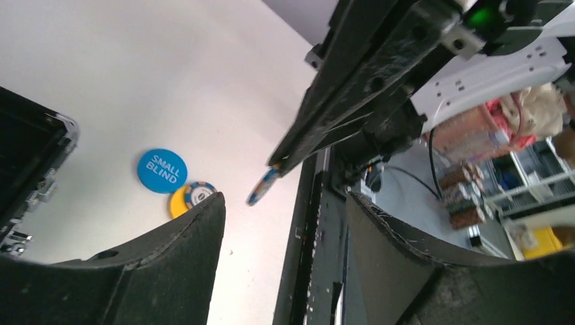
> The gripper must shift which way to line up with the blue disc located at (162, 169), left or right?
left
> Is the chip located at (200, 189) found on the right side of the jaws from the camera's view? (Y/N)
N
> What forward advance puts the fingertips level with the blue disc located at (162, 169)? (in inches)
4.2 in
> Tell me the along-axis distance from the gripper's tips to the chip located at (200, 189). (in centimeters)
9.8 cm
